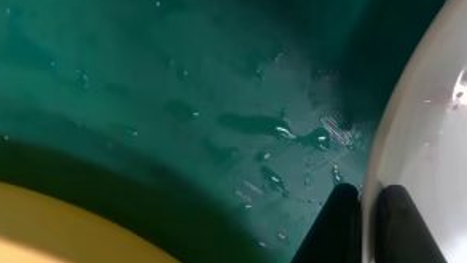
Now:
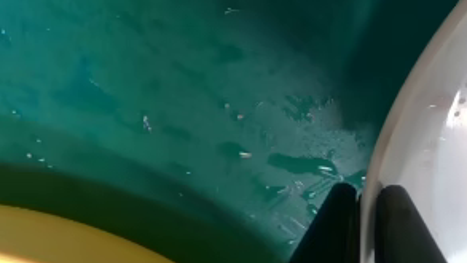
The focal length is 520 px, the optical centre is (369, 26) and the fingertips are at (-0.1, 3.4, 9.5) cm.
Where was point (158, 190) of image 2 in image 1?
[101, 152]
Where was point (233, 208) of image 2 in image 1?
[183, 171]
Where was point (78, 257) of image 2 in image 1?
[32, 227]
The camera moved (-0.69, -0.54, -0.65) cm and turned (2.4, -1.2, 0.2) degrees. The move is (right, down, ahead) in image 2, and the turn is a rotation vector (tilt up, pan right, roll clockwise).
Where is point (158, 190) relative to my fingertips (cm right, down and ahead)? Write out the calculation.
Match in image 1: (101, 152)
Lens distortion: small
Without the rotation = (101, 152) rotated by (-2.4, 1.2, -0.2) degrees = (112, 175)
Disparity in x = 112 − 158 = -46 px
Pixels from centre = 112 − 369 = -257 px
Depth = (focal length × move right − pixels from centre × move ahead) / disparity = (520 × (-0.69) − (-257) × (-0.65)) / (-46) = (-358.8 − 167.05) / (-46) = -525.85 / (-46) = 11.4 cm
Right of the camera = (x − centre x) × depth / focal length = (158 − 369) × 11.4 / 520 = -4.6 cm
Down from the camera = (y − centre y) × depth / focal length = (190 − 26) × 11.4 / 520 = 3.6 cm
Offset = (right, down, depth) − fingertips = (-4.6, 3.6, 11.4) − (-0.1, 3.4, 9.5) = (-4.5, 0.2, 1.9) cm
Between the fingers? no
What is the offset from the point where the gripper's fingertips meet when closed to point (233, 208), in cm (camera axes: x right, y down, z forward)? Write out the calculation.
Match in image 1: (183, 171)
Lens distortion: small
Without the rotation = (183, 171) rotated by (-2.4, 1.2, -0.2) degrees = (193, 194)
Disparity in x = 193 − 233 = -40 px
Pixels from centre = 193 − 369 = -176 px
Depth = (focal length × move right − pixels from centre × move ahead) / disparity = (520 × (-0.69) − (-176) × (-0.65)) / (-40) = (-358.8 − 114.4) / (-40) = -473.2 / (-40) = 11.8 cm
Right of the camera = (x − centre x) × depth / focal length = (233 − 369) × 11.8 / 520 = -3.1 cm
Down from the camera = (y − centre y) × depth / focal length = (208 − 26) × 11.8 / 520 = 4.1 cm
Offset = (right, down, depth) − fingertips = (-3.1, 4.1, 11.8) − (-0.1, 3.4, 9.5) = (-3.0, 0.7, 2.3) cm
Between the fingers? no
